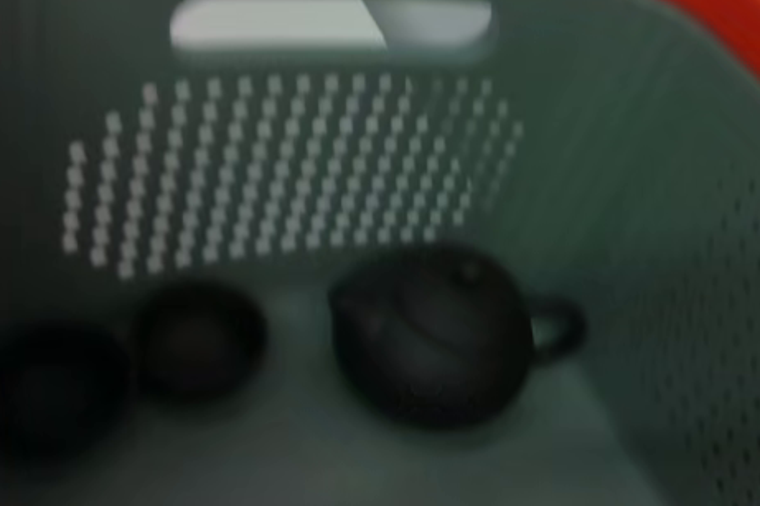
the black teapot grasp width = 0.07 m
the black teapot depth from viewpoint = 0.36 m
